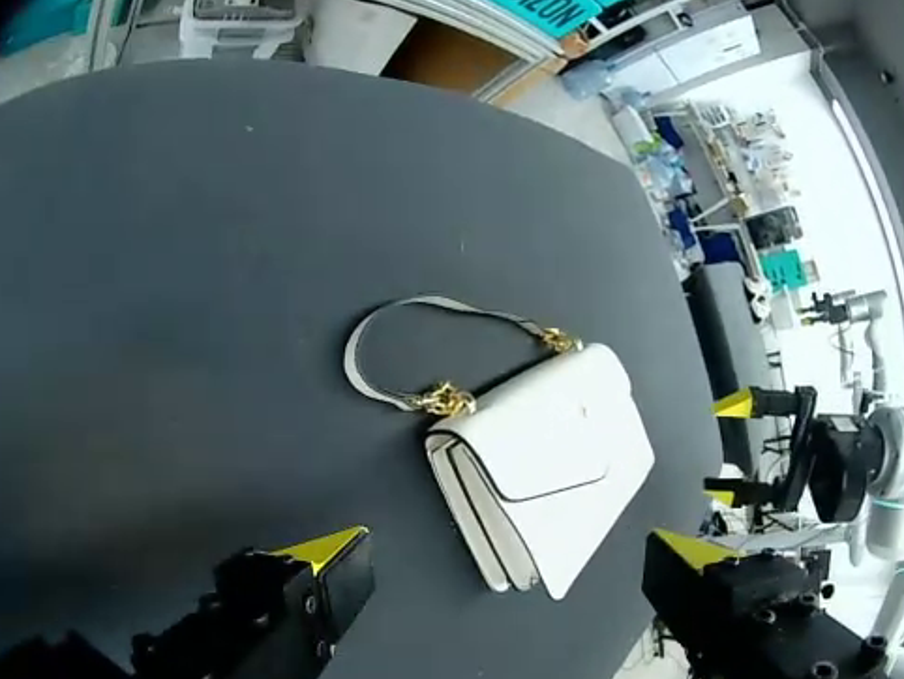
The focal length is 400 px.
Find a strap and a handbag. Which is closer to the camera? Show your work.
Strap: pixel (353, 357), depth ≈ 23.2 cm
Handbag: pixel (539, 443), depth ≈ 26.6 cm
Compare the depths: 23.2 < 26.6
Closer: strap
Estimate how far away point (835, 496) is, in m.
0.252
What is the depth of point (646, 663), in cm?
218.2
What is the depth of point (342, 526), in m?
0.209
